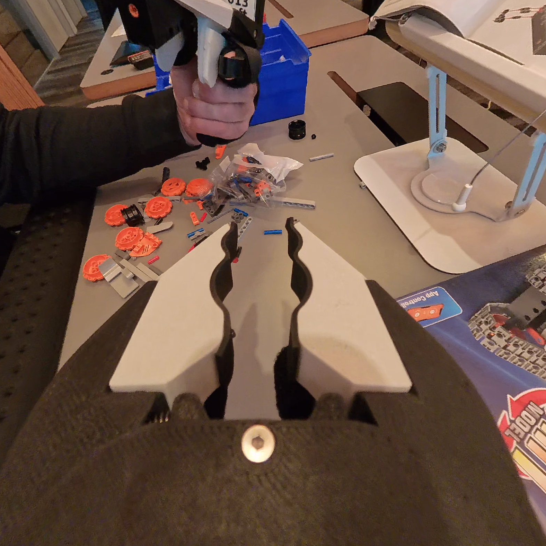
How far is the blue bin at (282, 73) from me, looking through this camera?
44.5 cm.
If you stretched a string from the grey table at (343, 235) straight to the blue bin at (282, 73), how long would it be?
30.9 cm.
From the camera, how far is the blue printed box at (523, 351)?
21.1 cm.
